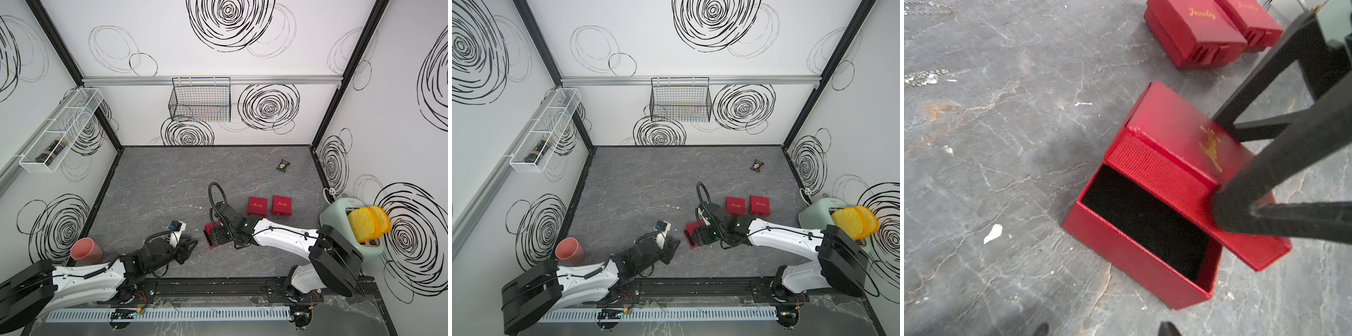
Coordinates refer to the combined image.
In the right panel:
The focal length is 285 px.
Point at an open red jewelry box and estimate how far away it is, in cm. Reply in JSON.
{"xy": [1123, 248], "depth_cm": 14.8}
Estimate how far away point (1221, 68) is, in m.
0.338
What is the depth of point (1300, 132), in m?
0.091
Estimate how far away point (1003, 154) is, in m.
0.176
